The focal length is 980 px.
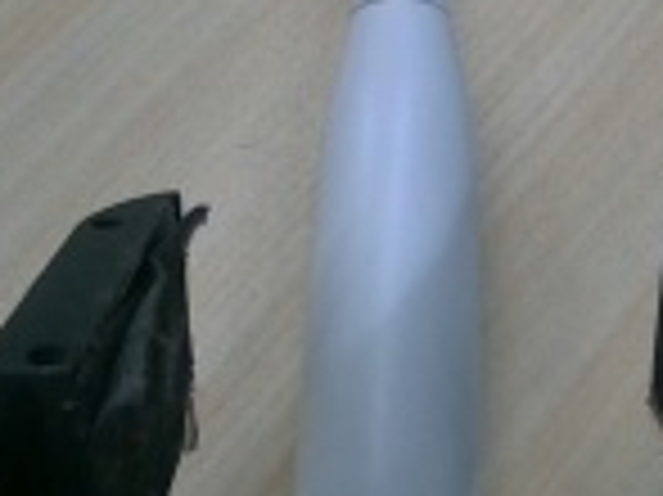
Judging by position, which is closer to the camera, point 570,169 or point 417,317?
point 417,317

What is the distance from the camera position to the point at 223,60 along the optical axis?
6.50 inches

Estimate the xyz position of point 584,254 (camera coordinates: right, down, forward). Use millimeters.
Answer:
(40, 1, 155)

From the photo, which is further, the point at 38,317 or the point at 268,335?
the point at 268,335

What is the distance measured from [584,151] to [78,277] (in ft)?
0.329

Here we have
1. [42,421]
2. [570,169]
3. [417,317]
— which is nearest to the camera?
[42,421]

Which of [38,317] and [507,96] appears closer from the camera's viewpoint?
[38,317]

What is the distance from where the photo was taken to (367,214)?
0.456 feet

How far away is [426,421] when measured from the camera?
0.428ft

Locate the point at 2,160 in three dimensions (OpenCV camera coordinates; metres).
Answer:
(-0.054, -0.014, 0.160)

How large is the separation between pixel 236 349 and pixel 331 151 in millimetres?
34

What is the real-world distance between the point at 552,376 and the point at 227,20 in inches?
3.16

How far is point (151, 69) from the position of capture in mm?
165

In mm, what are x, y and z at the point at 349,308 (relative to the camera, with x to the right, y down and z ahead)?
(3, 8, 136)

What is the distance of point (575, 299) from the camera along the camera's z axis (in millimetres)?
153

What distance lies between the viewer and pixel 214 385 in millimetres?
150

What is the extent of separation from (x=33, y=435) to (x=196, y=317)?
8.1 centimetres

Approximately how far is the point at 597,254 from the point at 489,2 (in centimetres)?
4.8

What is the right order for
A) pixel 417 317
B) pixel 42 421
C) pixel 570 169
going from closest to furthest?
pixel 42 421
pixel 417 317
pixel 570 169

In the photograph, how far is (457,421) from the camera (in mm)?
133

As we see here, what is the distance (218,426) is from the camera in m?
0.148

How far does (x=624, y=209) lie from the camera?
6.18 inches
